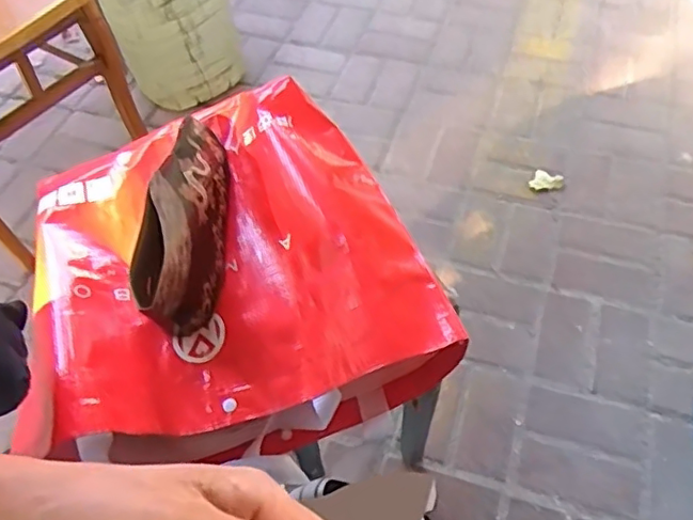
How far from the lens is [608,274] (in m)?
1.140

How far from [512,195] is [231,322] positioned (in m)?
0.829

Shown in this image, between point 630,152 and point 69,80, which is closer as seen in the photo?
point 69,80

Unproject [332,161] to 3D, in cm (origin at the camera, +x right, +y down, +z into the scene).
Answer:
(-1.4, -9.7, 60.9)

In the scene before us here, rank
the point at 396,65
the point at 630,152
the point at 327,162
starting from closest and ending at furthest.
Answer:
1. the point at 327,162
2. the point at 630,152
3. the point at 396,65

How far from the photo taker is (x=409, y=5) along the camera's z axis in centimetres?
154.9

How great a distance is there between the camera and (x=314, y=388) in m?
0.513

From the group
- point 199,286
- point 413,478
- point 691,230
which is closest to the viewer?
point 413,478

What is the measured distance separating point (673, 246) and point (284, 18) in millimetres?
1051

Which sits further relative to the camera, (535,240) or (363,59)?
(363,59)

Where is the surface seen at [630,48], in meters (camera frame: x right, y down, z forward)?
(0.655, -0.488, 1.418)

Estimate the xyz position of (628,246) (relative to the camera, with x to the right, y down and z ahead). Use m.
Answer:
(0.535, -0.026, 1.166)

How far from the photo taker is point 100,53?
112.9cm

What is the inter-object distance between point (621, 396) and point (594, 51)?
0.825m

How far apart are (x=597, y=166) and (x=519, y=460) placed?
64.8 cm

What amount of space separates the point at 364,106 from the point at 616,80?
569mm

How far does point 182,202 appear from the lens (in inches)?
21.56

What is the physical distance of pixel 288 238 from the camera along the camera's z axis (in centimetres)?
57.2

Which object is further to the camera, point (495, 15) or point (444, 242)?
point (495, 15)

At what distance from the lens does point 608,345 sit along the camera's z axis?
3.462 feet

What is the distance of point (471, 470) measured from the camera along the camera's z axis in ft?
3.156

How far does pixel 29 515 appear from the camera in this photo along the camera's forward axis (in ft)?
0.701
